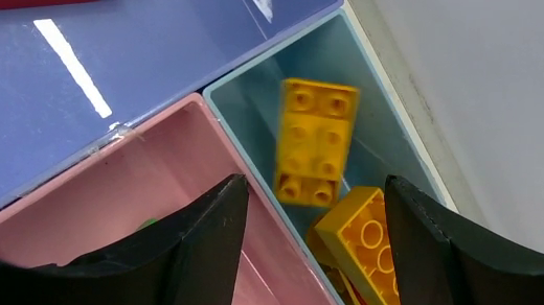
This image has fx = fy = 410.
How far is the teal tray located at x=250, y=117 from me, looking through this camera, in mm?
About 223 millimeters.
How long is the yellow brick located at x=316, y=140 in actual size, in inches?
Roughly 2.2 inches at its longest.
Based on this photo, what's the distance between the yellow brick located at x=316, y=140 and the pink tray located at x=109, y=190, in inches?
About 3.8 inches, straight-line.
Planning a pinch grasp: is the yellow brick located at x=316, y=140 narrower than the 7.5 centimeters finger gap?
Yes
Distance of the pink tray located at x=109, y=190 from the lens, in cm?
Estimated at 18.4 centimeters.
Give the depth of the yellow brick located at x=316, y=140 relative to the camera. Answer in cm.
The depth is 17.8 centimeters.
